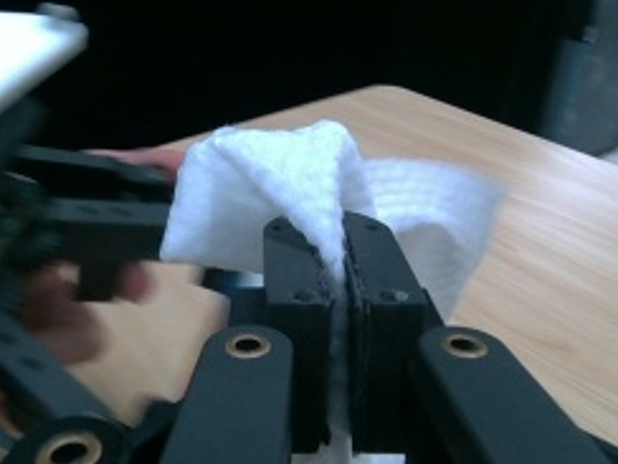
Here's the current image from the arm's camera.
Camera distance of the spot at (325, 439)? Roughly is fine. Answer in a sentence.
It's about 0.08 m away.
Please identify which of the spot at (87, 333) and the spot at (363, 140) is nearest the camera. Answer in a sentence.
The nearer one is the spot at (87, 333).
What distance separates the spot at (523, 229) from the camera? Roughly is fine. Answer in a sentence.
The depth is 0.41 m.
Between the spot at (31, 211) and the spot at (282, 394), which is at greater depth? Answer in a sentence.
The spot at (31, 211) is the more distant one.
